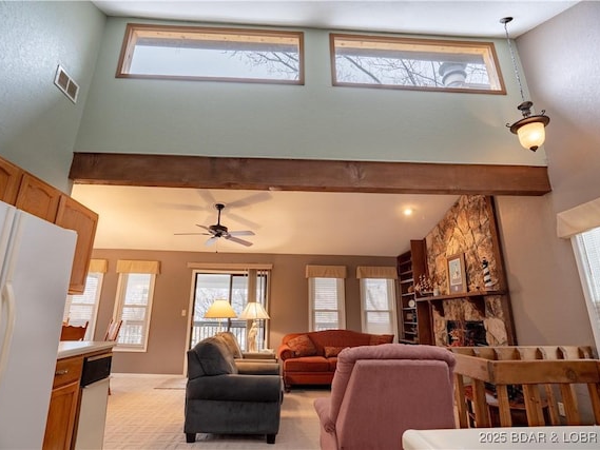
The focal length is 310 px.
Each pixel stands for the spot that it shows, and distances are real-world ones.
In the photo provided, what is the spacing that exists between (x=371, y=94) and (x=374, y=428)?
10.6 feet

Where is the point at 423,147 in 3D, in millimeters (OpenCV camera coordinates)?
(1324, -841, 3409)

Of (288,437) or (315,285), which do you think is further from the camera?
(315,285)

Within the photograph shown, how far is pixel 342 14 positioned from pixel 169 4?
2008mm

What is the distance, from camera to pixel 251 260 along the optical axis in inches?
273

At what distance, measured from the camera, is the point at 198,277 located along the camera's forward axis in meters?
7.53

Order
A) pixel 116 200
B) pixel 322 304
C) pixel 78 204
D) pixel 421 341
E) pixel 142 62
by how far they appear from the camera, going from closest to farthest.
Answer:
pixel 78 204, pixel 142 62, pixel 116 200, pixel 421 341, pixel 322 304

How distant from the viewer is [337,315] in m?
6.88

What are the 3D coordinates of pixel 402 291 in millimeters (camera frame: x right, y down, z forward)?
(2258, 1472, 7008)

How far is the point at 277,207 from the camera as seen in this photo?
522 cm

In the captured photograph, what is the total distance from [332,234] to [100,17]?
4777mm

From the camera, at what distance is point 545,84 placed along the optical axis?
136 inches

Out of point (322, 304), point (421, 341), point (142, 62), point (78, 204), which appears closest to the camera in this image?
point (78, 204)

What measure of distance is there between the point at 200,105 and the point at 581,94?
12.1ft

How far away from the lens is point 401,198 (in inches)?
205

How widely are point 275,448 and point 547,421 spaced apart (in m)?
2.57

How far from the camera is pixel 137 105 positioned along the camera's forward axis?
3.31 m

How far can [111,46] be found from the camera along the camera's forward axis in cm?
361

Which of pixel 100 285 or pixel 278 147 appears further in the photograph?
pixel 100 285

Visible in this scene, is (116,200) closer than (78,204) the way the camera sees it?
No

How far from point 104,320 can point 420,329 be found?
632 cm

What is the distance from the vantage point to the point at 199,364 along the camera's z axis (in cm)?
319

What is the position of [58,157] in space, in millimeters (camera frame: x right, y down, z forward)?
(-2261, -632, 2871)
